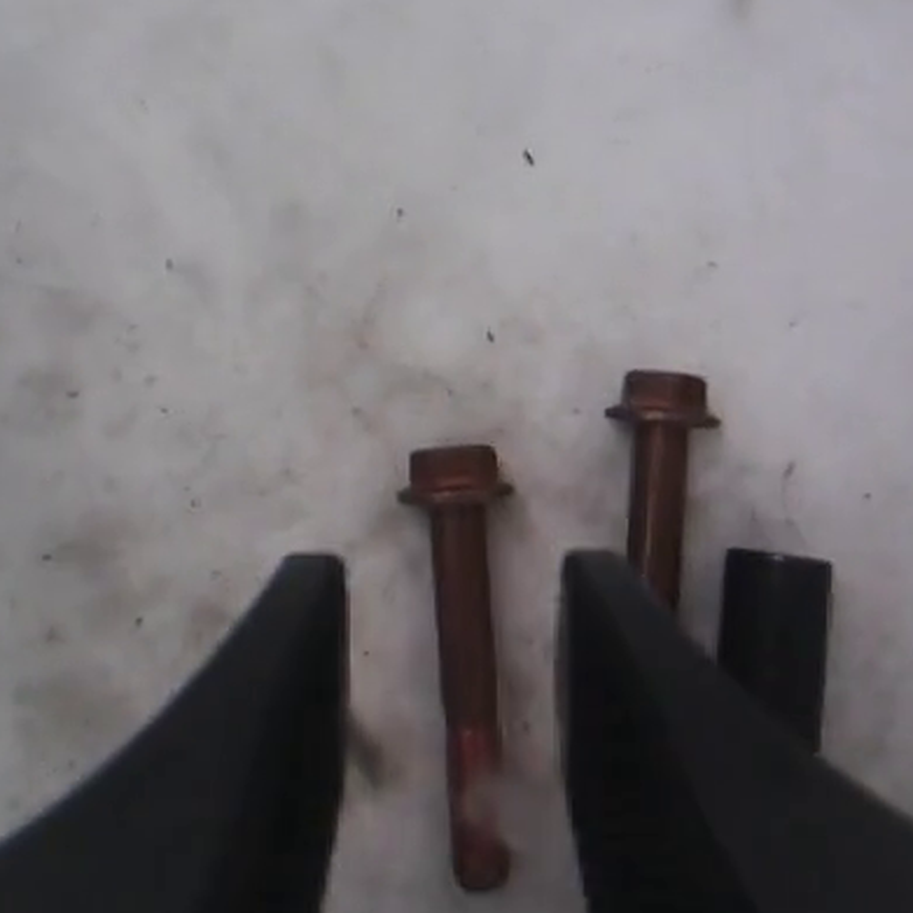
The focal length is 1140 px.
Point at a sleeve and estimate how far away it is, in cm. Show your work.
Location: (778, 626)
Edge pixels: (717, 645), (824, 653)
Size in pixels = sqrt((824 - 717)**2 + (653 - 645)**2) = 107 px
Physical size ~ 1.7 cm
Distance from the camera = focal length * physical size / size in pixels = 1140 * 1.7 / 107 = 18.1 cm
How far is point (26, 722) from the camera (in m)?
0.199
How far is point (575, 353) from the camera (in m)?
0.212
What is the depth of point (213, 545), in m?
0.204
